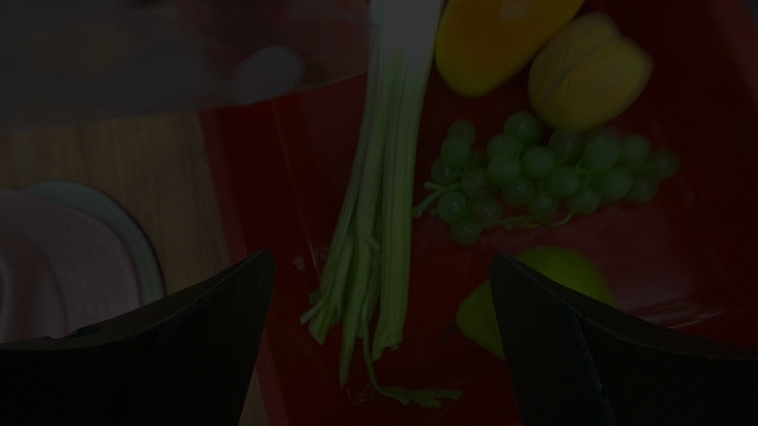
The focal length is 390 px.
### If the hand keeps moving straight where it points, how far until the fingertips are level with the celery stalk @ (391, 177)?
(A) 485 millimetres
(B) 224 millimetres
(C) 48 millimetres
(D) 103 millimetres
(D)

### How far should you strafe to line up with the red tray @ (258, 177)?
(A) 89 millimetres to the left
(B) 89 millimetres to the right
(A)

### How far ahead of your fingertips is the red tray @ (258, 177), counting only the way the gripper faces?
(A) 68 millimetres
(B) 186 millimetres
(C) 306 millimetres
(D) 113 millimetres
(D)

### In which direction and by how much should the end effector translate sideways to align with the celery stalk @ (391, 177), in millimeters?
5 millimetres to the right

